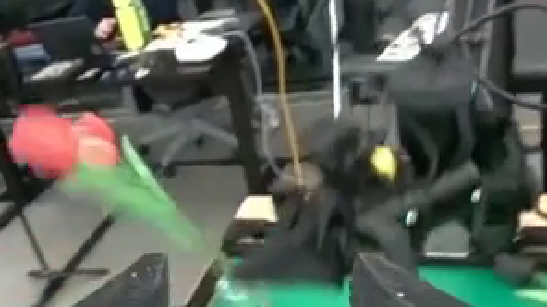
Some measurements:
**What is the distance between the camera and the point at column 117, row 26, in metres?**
2.585 m

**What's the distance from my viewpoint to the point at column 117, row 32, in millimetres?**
2581 mm

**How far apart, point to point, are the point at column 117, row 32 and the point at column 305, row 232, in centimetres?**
234.2 cm

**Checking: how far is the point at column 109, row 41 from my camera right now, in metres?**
2.557 m

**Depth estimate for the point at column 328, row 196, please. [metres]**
0.433 m

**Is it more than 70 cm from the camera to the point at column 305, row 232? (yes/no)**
no

